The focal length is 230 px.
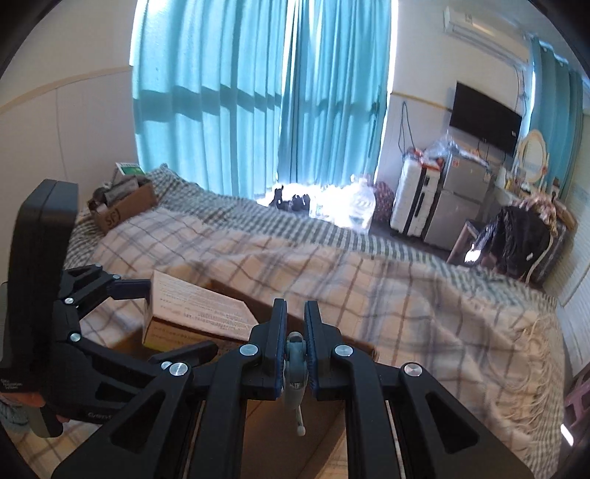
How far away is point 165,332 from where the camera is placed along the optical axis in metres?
0.13

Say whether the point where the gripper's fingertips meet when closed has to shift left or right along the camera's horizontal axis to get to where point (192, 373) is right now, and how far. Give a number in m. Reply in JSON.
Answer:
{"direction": "left", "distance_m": 0.036}

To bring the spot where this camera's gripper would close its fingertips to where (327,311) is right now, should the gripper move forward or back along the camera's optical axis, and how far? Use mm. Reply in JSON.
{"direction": "forward", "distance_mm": 208}

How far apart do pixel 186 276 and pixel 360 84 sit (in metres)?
2.13

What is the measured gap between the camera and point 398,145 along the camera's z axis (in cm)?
172.4

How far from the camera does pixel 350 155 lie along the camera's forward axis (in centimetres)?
203.8

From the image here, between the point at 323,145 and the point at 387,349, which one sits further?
the point at 323,145

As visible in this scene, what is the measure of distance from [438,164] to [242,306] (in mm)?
1803

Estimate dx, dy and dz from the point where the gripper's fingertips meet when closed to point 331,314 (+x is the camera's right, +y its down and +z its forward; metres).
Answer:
(0.054, 0.066, 0.204)

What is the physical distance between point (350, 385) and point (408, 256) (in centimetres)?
44.2

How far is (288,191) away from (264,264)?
1899 millimetres

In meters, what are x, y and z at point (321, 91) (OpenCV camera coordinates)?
(0.247, -1.461, 1.753)

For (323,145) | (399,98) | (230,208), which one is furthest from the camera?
(323,145)

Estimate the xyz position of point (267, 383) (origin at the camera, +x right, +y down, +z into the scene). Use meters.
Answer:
(-0.009, 0.044, 0.064)

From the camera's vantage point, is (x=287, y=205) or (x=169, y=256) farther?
(x=287, y=205)

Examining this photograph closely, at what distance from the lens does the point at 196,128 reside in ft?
3.27

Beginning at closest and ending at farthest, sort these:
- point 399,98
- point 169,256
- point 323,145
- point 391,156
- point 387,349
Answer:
point 387,349 < point 169,256 < point 399,98 < point 391,156 < point 323,145

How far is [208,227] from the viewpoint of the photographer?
1.688 ft

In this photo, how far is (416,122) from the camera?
1541 millimetres

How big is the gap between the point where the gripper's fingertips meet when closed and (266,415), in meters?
0.18

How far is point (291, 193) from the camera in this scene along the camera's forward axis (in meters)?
2.17

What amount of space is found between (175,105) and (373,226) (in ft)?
5.50

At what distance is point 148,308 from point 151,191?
59.3 centimetres

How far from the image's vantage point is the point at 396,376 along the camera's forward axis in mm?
64

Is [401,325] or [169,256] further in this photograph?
[169,256]

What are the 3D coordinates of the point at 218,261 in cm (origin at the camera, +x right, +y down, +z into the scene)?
(-13.5, 2.5, 38.3)

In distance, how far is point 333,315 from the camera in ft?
1.09
